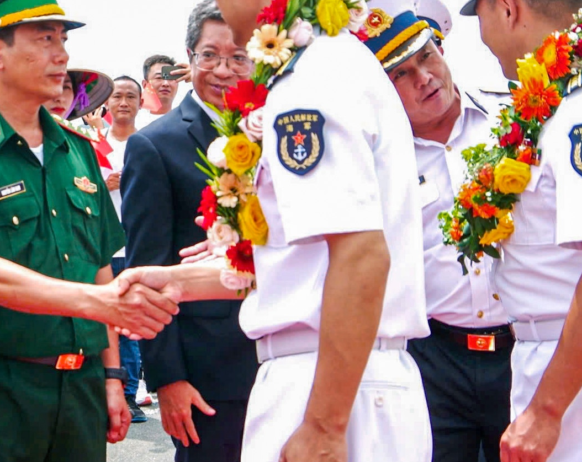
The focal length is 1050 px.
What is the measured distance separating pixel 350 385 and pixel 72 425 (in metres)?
1.62

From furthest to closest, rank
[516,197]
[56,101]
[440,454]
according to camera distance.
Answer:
[56,101]
[440,454]
[516,197]

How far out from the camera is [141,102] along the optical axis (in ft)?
29.8

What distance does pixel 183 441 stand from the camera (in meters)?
3.70

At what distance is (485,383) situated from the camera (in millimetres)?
3582

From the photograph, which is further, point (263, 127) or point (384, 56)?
point (384, 56)

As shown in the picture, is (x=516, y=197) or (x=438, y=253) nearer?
(x=516, y=197)

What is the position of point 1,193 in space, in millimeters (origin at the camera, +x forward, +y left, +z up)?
(3487, 943, 124)

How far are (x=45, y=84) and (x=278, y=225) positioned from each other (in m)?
1.57

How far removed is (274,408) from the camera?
2.35 meters

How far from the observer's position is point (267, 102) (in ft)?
7.88

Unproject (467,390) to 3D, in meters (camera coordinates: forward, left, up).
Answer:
(3.60, -0.61, -0.55)

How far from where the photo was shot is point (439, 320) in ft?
12.3

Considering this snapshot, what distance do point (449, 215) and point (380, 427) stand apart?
115 centimetres

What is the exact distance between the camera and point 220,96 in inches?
158

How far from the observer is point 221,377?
145 inches

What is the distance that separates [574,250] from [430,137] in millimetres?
1170

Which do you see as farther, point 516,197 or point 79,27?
point 79,27

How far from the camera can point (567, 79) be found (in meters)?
2.96

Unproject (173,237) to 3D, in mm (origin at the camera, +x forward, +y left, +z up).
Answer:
(3776, 419, -24)

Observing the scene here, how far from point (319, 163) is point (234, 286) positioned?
1.92ft

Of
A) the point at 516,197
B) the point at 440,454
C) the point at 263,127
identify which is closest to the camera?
the point at 263,127

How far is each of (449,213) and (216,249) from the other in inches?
31.8
